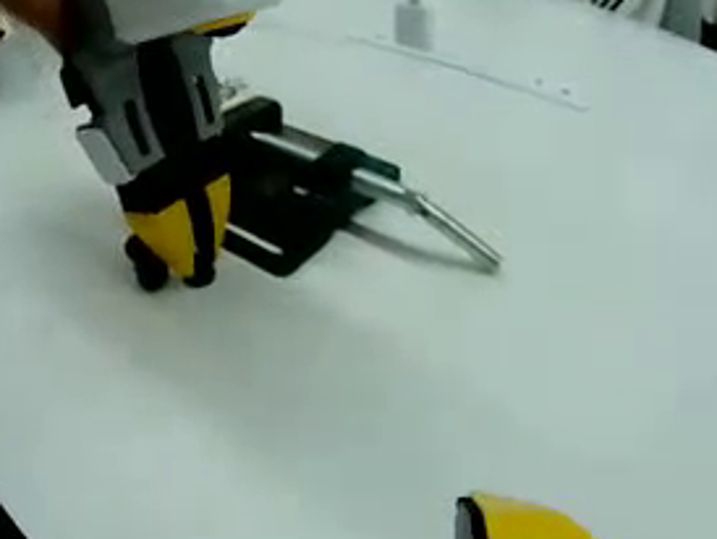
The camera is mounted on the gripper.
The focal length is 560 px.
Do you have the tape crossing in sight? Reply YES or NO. NO
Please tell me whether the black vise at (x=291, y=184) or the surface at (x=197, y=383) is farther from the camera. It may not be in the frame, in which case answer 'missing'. the black vise at (x=291, y=184)
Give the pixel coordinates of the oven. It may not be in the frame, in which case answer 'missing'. missing
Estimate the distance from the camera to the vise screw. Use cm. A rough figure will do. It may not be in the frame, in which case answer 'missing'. approximately 31 centimetres
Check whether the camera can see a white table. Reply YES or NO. YES
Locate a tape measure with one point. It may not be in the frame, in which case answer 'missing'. missing
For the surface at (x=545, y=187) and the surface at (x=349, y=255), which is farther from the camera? the surface at (x=545, y=187)
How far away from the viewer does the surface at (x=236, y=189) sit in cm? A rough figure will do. approximately 33 centimetres
